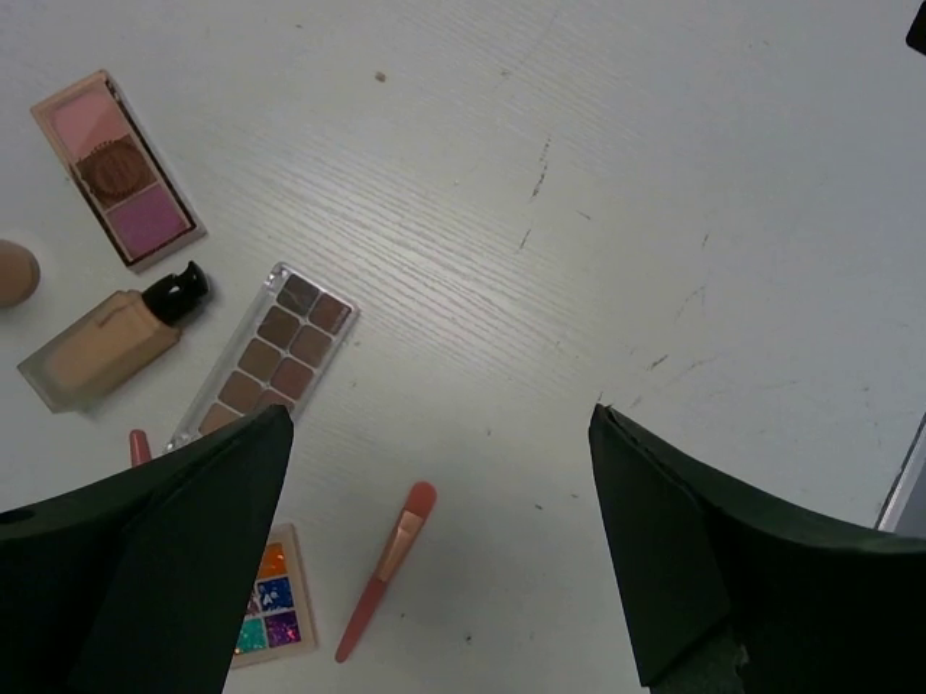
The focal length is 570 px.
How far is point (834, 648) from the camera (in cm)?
5.7
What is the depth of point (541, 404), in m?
0.33
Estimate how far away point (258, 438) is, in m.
0.13
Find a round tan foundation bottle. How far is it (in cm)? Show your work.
Location: (20, 273)
Edge pixels: (20, 246), (20, 302)
Apparent size = 302 − 246 = 56 px
Real size ≈ 3.1 cm
Distance = focal length × real size / apparent size = 570 × 3.1 / 56 = 31.6 cm
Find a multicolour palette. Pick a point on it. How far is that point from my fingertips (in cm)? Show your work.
Where the fingertips would meet: pixel (439, 418), depth ≈ 14.9 cm
Multicolour palette: pixel (91, 130), depth ≈ 31.6 cm
Ahead = object depth − fingertip depth = 31.6 − 14.9 = 16.7 cm
Right of the fingertips ≈ -20.3 cm
Down from the fingertips ≈ -14.3 cm
Straight-line distance = √(ahead² + right² + down²) = √(16.7² + (-20.3)² + (-14.3)²) = 29.9 cm
